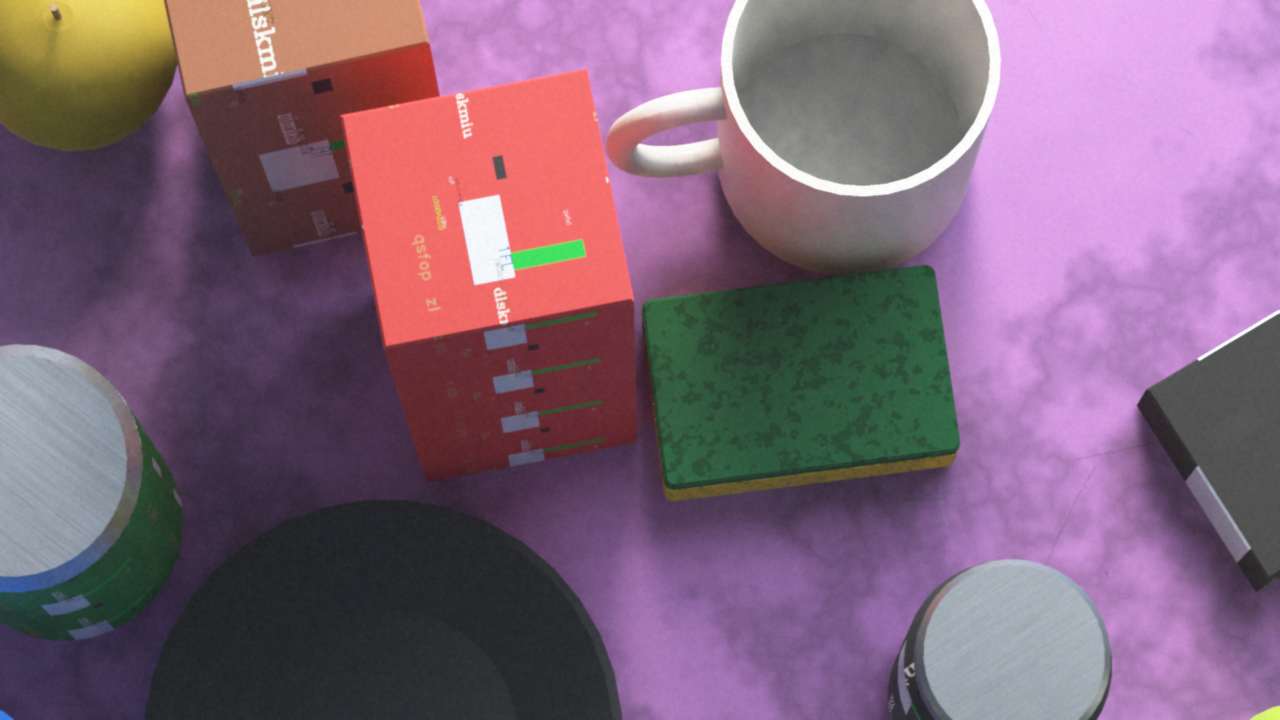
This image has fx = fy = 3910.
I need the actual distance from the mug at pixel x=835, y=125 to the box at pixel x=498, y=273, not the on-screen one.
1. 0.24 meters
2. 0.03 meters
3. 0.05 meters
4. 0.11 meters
1.
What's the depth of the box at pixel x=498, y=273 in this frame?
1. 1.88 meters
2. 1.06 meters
2.
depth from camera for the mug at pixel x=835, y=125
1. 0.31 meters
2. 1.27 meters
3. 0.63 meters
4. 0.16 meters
2.
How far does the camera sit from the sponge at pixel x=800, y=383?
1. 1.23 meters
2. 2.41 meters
1.
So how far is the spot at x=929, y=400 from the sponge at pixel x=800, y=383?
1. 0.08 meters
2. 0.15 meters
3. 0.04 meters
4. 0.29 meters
3.
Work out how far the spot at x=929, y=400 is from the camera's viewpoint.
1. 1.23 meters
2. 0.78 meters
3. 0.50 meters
1.
